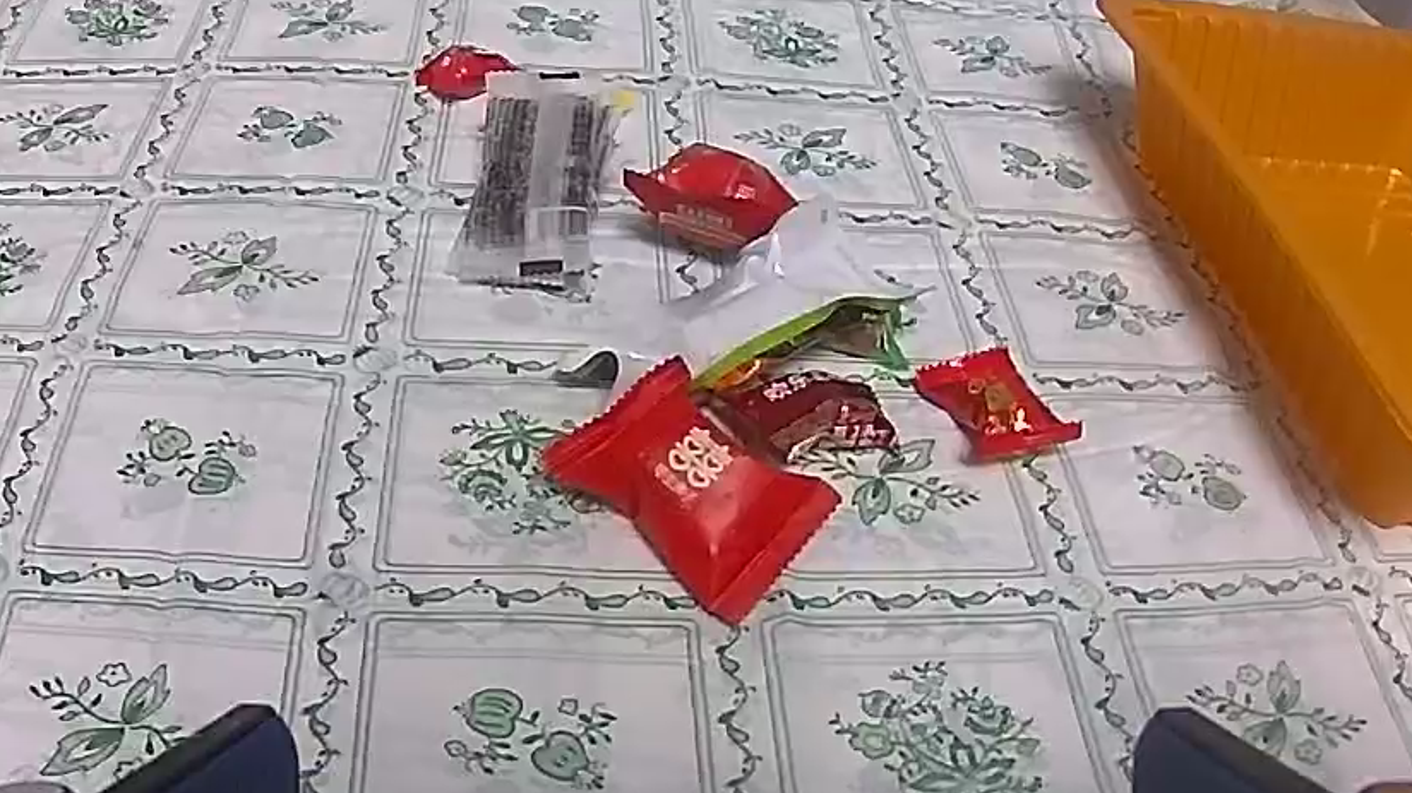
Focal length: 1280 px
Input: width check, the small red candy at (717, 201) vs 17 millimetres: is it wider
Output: yes
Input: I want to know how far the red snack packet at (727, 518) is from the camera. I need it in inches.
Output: 13.0 inches
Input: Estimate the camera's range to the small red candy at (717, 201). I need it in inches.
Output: 16.1 inches
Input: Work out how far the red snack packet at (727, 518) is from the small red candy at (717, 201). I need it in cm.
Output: 12.3 centimetres
